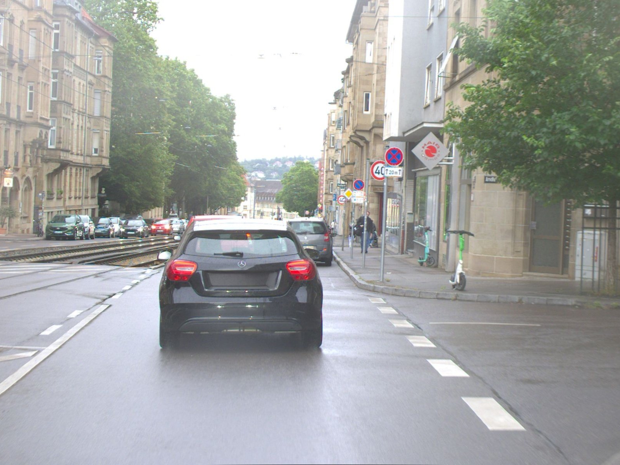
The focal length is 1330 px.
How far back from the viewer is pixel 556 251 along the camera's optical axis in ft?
102

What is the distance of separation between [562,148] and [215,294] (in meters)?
10.3

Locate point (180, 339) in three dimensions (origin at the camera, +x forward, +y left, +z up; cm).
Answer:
(1367, 133, -109)

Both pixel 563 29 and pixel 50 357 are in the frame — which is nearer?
pixel 50 357

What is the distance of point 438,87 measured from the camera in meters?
46.9

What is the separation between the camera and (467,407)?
9998mm

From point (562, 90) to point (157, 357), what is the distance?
1140 centimetres

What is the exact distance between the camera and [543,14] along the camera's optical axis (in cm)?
2466

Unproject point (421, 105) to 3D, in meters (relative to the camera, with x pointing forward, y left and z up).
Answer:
(48.07, -4.02, 4.56)

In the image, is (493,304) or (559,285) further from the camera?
(559,285)

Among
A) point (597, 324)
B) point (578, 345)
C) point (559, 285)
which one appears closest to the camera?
point (578, 345)

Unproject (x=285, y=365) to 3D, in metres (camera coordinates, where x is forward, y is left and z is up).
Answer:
(12.98, 0.24, -1.29)

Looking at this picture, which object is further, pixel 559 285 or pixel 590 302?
pixel 559 285

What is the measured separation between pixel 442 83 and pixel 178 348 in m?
34.3

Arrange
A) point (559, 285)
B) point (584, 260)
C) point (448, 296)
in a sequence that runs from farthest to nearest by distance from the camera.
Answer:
point (584, 260) → point (559, 285) → point (448, 296)

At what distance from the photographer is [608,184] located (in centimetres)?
2360

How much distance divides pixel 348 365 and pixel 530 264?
19248mm

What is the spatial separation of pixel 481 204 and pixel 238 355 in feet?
70.5

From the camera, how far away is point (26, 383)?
1134cm

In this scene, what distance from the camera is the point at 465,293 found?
80.3 feet

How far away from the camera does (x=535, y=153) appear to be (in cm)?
2416

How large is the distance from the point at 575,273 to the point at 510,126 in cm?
805

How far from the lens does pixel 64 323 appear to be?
57.2 feet
